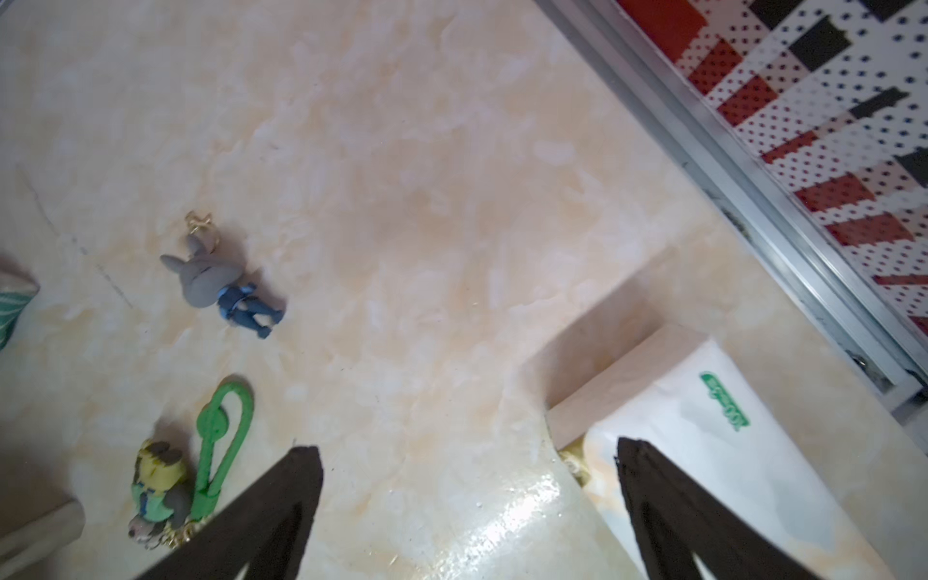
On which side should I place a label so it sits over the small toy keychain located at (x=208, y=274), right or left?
left
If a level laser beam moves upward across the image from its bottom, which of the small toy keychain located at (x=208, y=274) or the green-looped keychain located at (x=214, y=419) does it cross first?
the green-looped keychain
